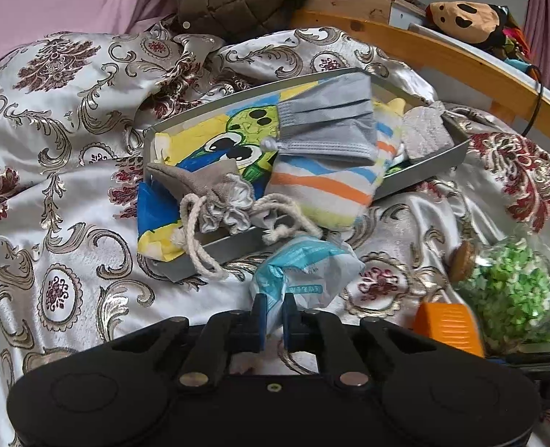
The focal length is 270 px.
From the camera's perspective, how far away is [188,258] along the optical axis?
20.7 centimetres

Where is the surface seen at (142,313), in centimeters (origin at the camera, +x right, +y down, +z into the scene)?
(-11.8, 7.9, 21.4)

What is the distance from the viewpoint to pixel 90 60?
336 millimetres

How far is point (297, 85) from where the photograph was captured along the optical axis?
403 mm

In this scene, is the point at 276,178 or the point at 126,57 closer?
the point at 276,178

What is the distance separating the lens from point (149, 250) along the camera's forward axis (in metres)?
0.207

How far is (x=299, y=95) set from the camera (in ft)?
0.685

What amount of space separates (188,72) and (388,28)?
14.78 inches

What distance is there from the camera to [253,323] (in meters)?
0.099

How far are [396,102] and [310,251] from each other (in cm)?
20.8

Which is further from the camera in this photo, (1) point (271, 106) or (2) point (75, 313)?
(1) point (271, 106)

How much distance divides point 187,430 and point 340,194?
7.25 inches

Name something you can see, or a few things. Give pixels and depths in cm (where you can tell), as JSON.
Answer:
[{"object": "grey drawstring pouch", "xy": [213, 191], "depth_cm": 19.6}, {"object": "cartoon cloth", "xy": [198, 144], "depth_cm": 36.4}, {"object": "plush toy", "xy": [465, 18]}, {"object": "grey face mask", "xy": [329, 122], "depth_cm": 21.5}, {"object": "striped sock", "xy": [326, 191], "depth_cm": 20.3}, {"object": "grey tray", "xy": [227, 244], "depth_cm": 20.5}]

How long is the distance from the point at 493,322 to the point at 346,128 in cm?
23.0

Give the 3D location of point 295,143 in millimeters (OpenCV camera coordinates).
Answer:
(18, -68, 227)

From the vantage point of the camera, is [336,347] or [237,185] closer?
[336,347]

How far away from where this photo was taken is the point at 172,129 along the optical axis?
0.378 m

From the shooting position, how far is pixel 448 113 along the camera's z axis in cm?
33.0
